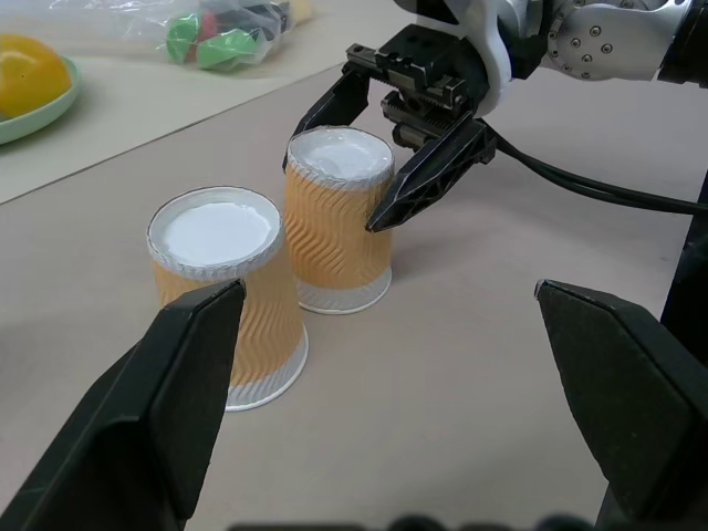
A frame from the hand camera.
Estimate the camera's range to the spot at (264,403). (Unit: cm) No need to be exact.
22cm
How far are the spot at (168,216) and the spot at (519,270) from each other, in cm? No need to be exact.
22cm
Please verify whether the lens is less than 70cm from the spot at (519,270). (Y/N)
Y
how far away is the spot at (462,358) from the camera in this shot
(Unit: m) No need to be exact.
0.24m
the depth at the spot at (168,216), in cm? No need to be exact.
18cm
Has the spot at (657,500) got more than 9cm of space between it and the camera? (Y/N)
N
